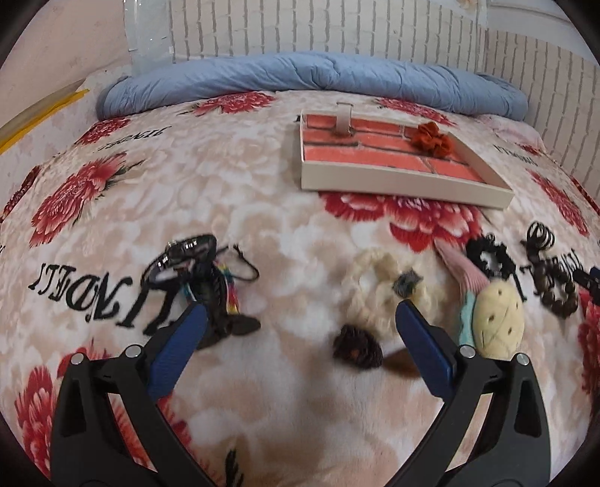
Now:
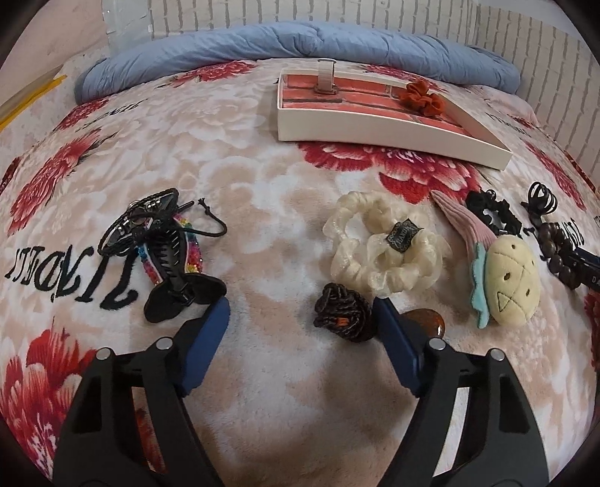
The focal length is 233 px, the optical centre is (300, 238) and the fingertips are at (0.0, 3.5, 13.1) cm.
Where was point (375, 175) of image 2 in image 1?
[386, 225]
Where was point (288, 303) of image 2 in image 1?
[311, 338]
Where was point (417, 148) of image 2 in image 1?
[425, 195]
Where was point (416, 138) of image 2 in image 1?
[425, 187]
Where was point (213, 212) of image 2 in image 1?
[246, 258]
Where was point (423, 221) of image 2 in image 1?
[425, 269]
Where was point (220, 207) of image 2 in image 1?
[252, 253]
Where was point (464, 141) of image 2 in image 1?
[469, 187]
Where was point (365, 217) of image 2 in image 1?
[375, 266]
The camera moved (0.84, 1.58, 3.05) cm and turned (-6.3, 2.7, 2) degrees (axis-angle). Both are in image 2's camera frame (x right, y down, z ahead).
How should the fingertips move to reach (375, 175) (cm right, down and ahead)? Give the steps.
Match in image 1: (386, 225)
Lens distortion: too large to triangulate
Depth by eye ≈ 19.4 cm
Right of the camera ≈ 6.7 cm
Down from the camera ≈ -5.7 cm
Offset = (right, down, depth) - fingertips = (6.7, -5.7, 19.4) - (0.0, 3.5, 13.1) = (6.7, -9.2, 6.3) cm
Between the fingers? no
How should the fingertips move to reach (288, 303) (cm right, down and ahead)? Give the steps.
Match in image 1: (311, 338)
Lens distortion: small
Without the rotation = (311, 338) rotated by (6.3, -2.7, -2) degrees = (303, 309)
Shift in x = 303 - 288 = 15 px
Pixels from centre = 303 - 300 = 3 px
Depth = (focal length * move right - pixels from centre * move ahead) / shift = (233 * 0.84 - 3 * 3.05) / 15 = (195.72 - 9.15) / 15 = 186.57 / 15 = 12.4 cm
Right of the camera = (x - centre x) * depth / focal length = (288 - 300) * 12.4 / 233 = -0.6 cm
Down from the camera = (y - centre y) * depth / focal length = (303 - 238) * 12.4 / 233 = 3.5 cm
Offset = (right, down, depth) - fingertips = (-0.6, 3.5, 12.4) - (0.0, 3.5, 13.1) = (-0.6, 0.0, -0.7) cm
Between the fingers? yes
